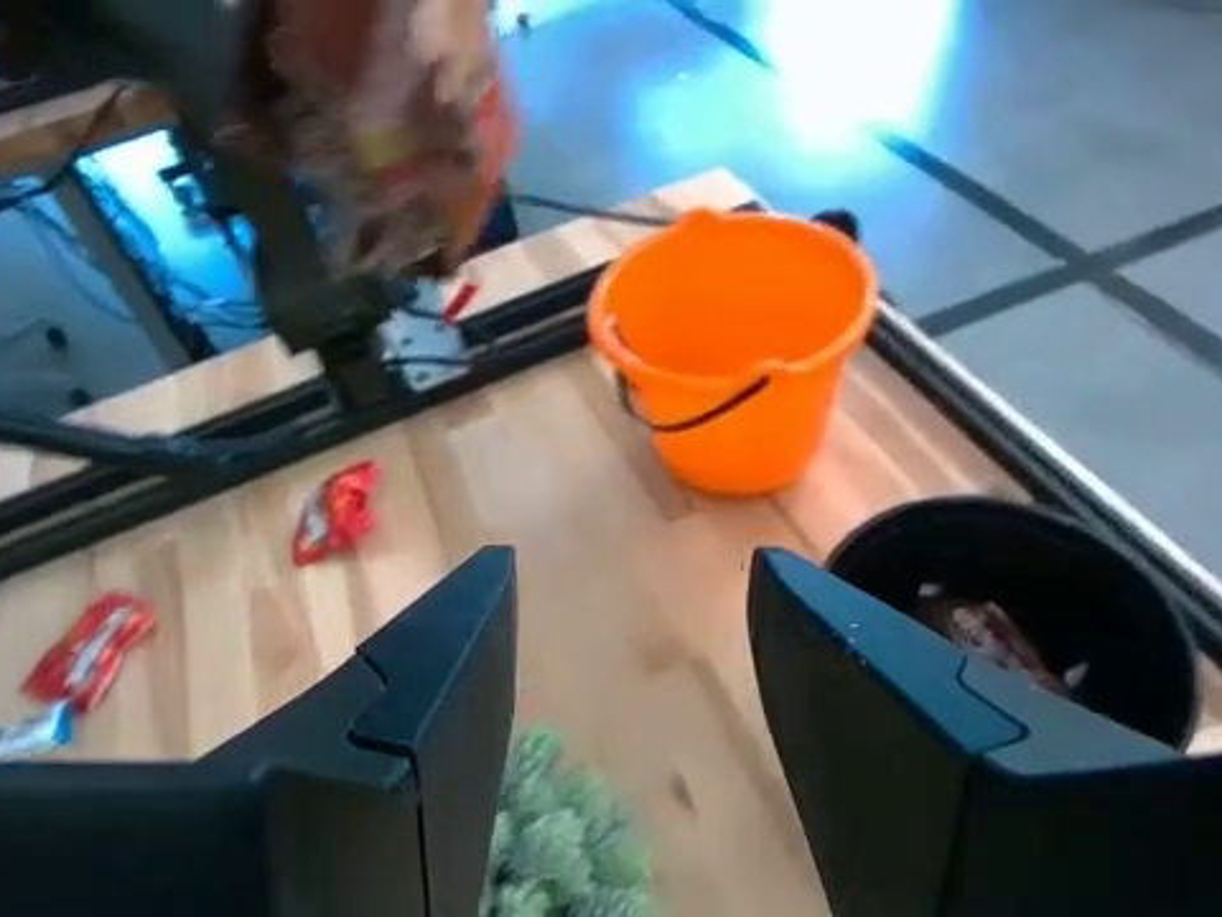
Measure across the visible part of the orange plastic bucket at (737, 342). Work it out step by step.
Real size ≈ 15.8 cm
Opposite edges: (593, 288), (838, 389)
Apparent size = √((838 − 593)² + (389 − 288)²) = 265 px
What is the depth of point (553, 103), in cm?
303.5
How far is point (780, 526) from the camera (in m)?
0.534
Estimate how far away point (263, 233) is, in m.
0.516
